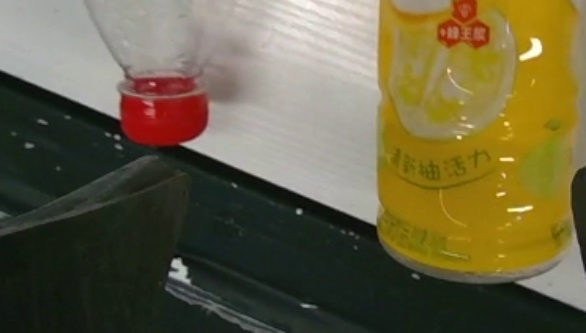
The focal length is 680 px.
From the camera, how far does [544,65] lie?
18.8cm

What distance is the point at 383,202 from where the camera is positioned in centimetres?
22.8

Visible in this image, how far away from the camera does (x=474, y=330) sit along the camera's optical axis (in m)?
0.299

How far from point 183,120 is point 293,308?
113mm

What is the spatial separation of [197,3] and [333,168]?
0.315ft

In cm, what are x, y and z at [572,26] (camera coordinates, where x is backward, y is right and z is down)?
(-19.2, 8.4, -4.2)

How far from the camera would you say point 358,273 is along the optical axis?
30.6cm

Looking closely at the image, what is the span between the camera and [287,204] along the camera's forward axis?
0.305m

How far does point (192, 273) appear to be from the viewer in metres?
0.331

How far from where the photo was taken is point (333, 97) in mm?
277

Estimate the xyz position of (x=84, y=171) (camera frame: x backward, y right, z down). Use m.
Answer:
(-0.329, -0.094, 0.001)

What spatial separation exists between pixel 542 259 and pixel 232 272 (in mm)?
159

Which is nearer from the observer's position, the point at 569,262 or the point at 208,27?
the point at 208,27

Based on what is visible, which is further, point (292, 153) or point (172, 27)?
point (292, 153)

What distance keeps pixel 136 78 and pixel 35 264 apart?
0.162 meters

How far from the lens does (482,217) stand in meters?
0.201

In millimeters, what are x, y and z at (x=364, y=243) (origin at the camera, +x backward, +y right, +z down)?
(-299, 32, 33)

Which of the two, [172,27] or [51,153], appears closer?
[172,27]

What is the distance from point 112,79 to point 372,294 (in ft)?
0.484

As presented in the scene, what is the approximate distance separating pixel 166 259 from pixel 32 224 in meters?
0.043

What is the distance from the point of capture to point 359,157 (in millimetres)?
284

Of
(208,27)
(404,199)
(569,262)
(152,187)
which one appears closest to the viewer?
(152,187)

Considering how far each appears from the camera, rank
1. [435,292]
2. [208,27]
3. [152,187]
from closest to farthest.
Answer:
[152,187]
[208,27]
[435,292]
